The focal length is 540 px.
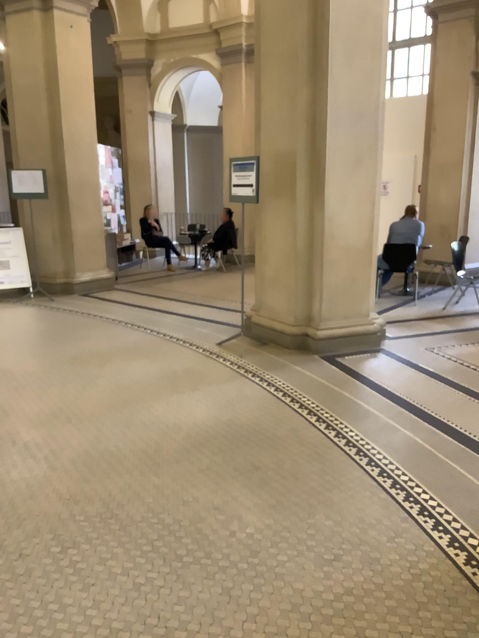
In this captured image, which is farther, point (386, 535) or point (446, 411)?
point (446, 411)

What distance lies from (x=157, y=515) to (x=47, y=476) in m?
0.76

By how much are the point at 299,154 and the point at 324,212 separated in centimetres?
61

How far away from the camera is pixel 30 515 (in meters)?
2.59

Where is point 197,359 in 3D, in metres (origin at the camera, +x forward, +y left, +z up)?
(4.89, 0.40, -0.38)

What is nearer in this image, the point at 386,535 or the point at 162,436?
the point at 386,535

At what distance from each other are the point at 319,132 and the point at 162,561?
151 inches

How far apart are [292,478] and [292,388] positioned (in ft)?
4.38

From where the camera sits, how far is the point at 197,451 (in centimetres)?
322

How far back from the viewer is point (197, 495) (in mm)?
2748

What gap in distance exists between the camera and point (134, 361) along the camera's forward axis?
15.8ft

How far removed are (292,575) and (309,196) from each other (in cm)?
355

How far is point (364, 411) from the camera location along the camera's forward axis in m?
3.76

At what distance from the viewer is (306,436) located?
11.2 ft

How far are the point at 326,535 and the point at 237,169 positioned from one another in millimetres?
3433

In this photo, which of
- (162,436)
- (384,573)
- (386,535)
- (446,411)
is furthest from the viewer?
(446,411)

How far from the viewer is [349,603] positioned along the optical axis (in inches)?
80.4

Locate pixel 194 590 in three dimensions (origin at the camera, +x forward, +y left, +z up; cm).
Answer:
(211, 18, -108)

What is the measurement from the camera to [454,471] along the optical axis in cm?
296

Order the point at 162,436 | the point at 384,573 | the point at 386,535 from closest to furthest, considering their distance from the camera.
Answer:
the point at 384,573 < the point at 386,535 < the point at 162,436

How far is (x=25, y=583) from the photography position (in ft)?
7.11

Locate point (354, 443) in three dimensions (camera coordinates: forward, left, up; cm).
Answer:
(330, -70, -78)
